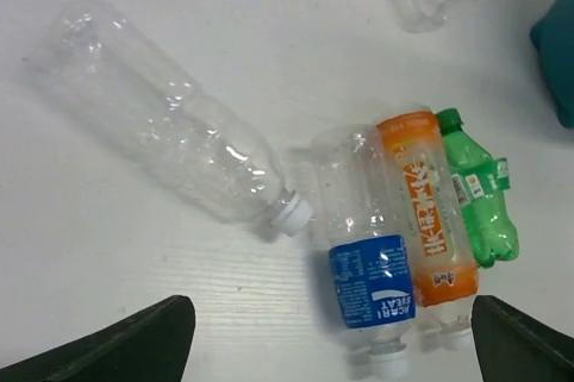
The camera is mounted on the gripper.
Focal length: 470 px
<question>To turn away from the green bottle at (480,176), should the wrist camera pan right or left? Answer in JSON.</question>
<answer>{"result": "left"}</answer>
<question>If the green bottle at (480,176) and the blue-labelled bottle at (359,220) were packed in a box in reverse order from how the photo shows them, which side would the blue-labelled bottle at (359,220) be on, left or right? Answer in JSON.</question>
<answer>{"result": "right"}</answer>
